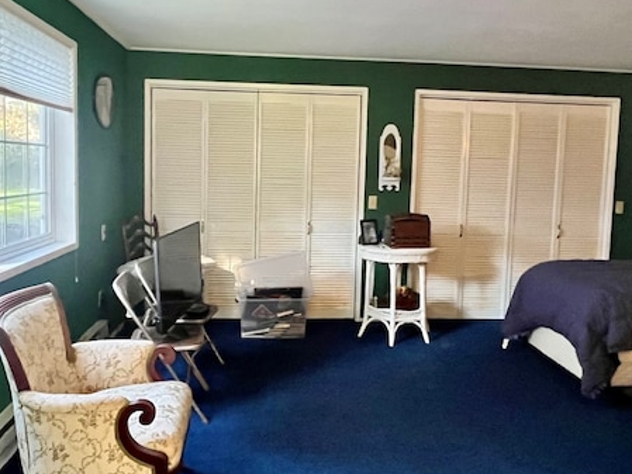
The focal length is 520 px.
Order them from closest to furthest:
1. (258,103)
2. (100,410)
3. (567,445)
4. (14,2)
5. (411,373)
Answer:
1. (100,410)
2. (14,2)
3. (567,445)
4. (411,373)
5. (258,103)

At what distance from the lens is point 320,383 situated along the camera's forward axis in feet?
11.4

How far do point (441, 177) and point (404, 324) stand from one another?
53.3 inches

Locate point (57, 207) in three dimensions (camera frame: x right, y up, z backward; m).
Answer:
(-1.62, 0.19, -3.23)

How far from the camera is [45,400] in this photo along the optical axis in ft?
6.09

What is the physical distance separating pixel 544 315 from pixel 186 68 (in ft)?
11.3

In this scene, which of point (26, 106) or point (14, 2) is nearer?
point (14, 2)

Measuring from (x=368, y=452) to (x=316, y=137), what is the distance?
8.94 ft

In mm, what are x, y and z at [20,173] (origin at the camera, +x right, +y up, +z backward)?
(-1621, 350, -2818)

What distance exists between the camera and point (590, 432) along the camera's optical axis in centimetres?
295

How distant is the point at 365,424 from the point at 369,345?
1.26 m

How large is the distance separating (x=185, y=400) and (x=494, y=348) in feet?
9.23

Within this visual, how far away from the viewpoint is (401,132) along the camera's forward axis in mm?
4608

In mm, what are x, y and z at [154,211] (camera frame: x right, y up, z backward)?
(-1419, 227, -4532)

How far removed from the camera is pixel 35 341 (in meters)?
2.09

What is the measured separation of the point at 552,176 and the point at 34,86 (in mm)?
4239

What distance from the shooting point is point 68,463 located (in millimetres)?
1888

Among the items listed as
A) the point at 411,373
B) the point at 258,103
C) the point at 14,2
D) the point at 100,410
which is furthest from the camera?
the point at 258,103

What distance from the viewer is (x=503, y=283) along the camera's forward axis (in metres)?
4.89

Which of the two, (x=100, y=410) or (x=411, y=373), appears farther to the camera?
(x=411, y=373)

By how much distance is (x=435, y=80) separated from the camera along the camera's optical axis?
4.58 metres

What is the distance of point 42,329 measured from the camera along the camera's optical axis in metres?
2.16

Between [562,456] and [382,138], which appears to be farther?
[382,138]
